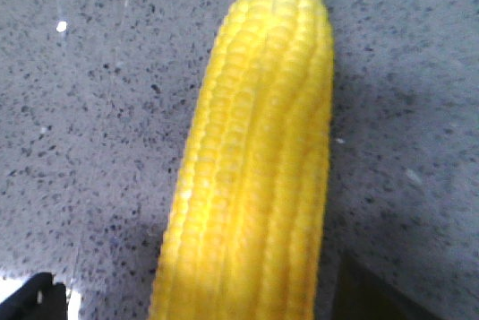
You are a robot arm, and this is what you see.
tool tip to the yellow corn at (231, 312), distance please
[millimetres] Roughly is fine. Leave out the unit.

9

